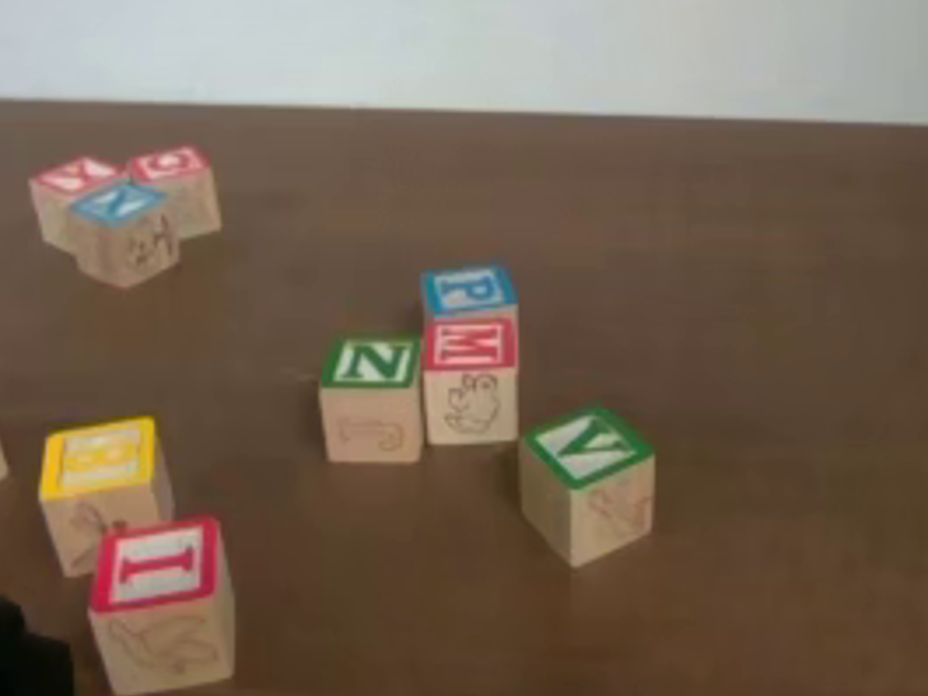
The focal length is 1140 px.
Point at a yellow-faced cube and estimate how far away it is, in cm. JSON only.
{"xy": [106, 494], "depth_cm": 31.7}
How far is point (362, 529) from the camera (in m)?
0.346
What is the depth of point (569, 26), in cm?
60.1
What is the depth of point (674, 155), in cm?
58.1
